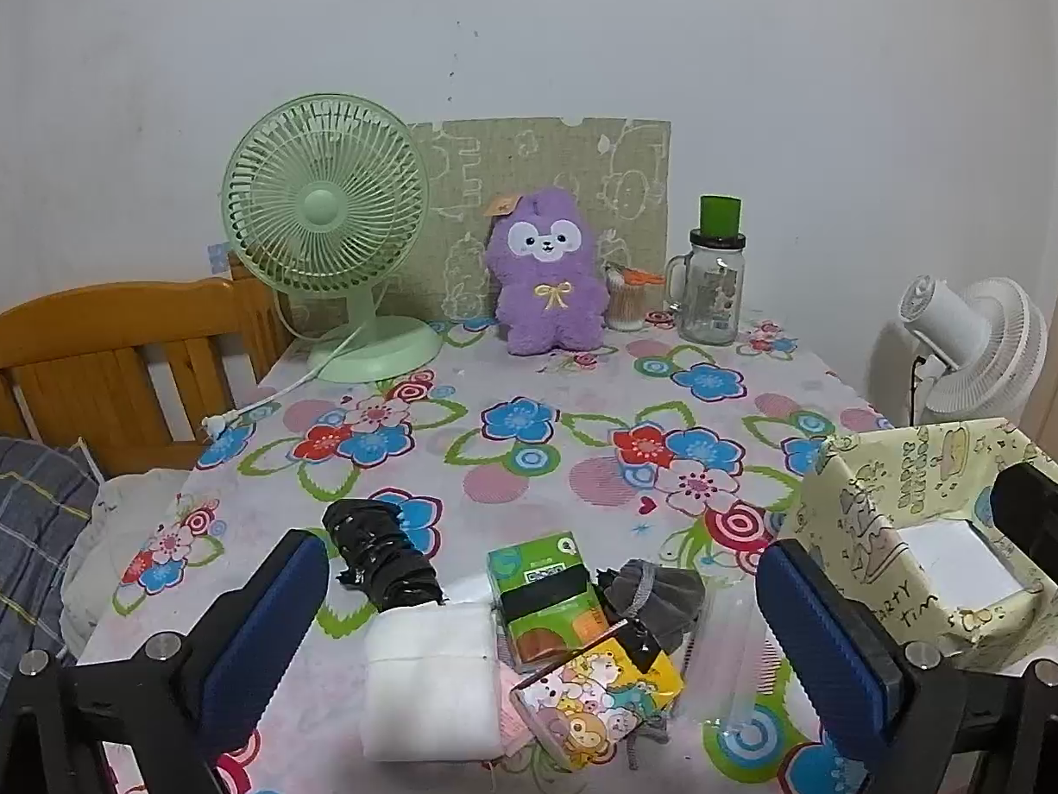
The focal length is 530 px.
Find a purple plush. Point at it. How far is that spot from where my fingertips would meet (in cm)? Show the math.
Where the fingertips would meet: pixel (538, 523), depth ~ 13.1 cm
Purple plush: pixel (547, 274), depth ~ 63.5 cm
Ahead = object depth - fingertip depth = 63.5 - 13.1 = 50.4 cm
Right of the fingertips ~ 1.1 cm
Down from the fingertips ~ -16.9 cm
Total distance = sqrt(ahead**2 + right**2 + down**2) = sqrt(50.4**2 + 1.1**2 + (-16.9)**2) = 53.2 cm
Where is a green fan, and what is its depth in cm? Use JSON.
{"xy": [327, 212], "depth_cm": 46.5}
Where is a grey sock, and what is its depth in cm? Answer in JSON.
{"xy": [650, 598], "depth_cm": 27.4}
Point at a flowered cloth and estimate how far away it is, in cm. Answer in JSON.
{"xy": [533, 437], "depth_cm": 48.9}
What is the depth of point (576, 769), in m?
0.20
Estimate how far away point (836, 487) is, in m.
0.27
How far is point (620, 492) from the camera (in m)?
0.41
